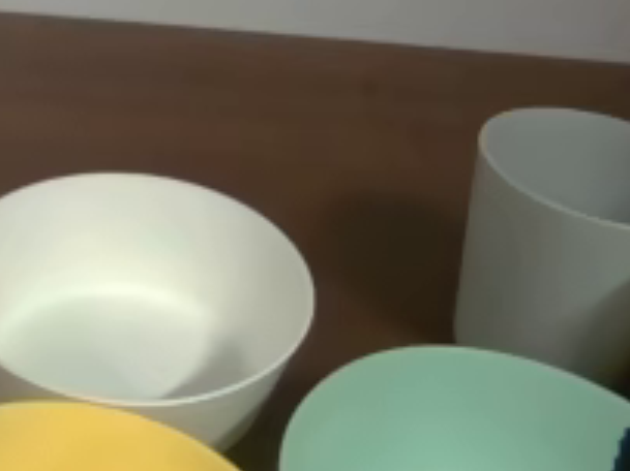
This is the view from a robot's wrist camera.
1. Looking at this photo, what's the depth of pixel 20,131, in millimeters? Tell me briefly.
Along the camera's viewing axis, pixel 20,131 is 476 millimetres out.
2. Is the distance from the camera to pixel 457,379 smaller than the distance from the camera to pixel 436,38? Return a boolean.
true
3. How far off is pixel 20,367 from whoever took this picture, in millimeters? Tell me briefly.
Pixel 20,367 sits 340 millimetres from the camera.
